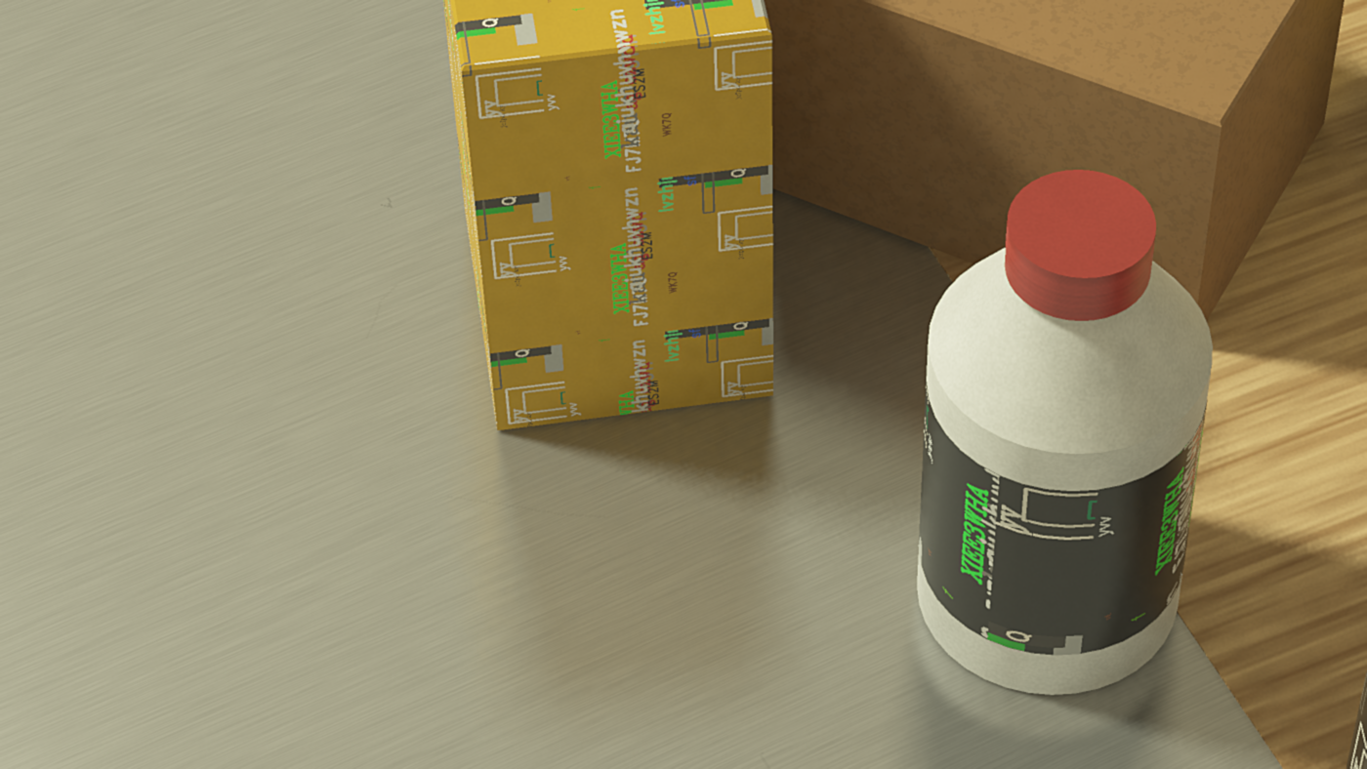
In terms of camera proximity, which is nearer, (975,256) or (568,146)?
(568,146)

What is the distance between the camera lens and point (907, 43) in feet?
2.683

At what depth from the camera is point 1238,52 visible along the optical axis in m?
0.800

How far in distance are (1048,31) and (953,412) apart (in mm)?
122

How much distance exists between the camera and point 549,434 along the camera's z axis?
831 millimetres

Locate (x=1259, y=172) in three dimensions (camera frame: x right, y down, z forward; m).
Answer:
(0.139, -0.051, 0.840)

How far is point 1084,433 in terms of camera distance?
28.04 inches

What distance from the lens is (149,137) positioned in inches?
35.40

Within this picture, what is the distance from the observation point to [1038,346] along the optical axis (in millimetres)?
710

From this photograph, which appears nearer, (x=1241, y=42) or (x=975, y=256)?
(x=1241, y=42)

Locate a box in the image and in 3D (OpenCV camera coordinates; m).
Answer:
(617, 201), at (-0.015, -0.041, 0.778)

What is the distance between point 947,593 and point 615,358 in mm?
103

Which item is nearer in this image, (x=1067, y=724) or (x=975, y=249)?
(x=1067, y=724)

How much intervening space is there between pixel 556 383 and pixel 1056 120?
13.2 cm

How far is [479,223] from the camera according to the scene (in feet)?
2.548

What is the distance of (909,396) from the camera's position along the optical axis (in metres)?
0.836

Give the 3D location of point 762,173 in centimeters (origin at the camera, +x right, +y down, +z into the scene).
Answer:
(1.8, -4.7, 77.7)
